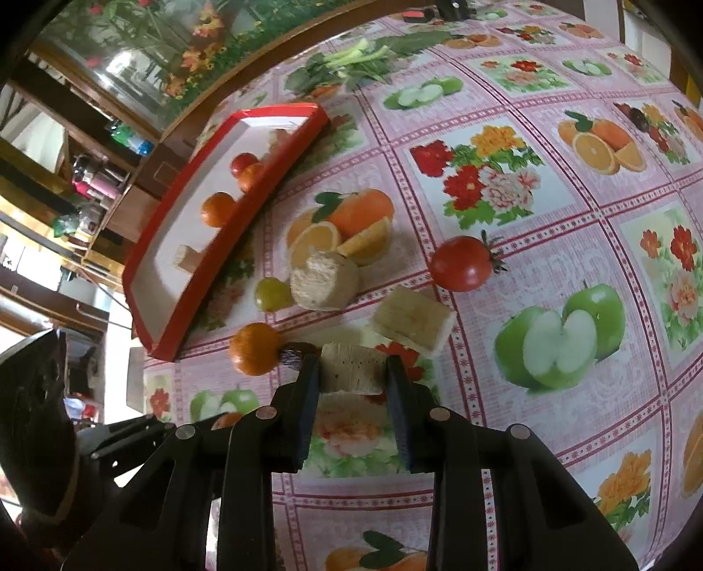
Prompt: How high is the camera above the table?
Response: 0.145 m.

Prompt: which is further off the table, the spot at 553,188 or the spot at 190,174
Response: The spot at 190,174.

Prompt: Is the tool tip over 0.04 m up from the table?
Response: No.

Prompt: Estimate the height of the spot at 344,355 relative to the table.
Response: 0.043 m.

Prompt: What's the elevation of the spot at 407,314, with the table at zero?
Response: 0.026 m.

